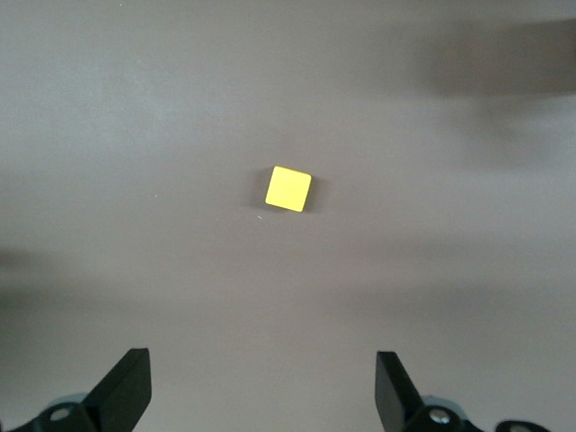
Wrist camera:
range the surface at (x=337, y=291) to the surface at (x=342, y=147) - 21.1 centimeters.
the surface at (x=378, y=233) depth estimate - 55.4 centimeters.
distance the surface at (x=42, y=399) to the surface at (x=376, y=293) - 54.6 centimeters.
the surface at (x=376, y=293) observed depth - 56.7 centimeters.
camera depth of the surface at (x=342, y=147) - 53.6 centimeters.
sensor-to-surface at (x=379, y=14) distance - 51.0 centimeters.
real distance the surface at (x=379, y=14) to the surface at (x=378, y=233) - 29.7 centimeters.
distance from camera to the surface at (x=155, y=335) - 57.9 centimeters.
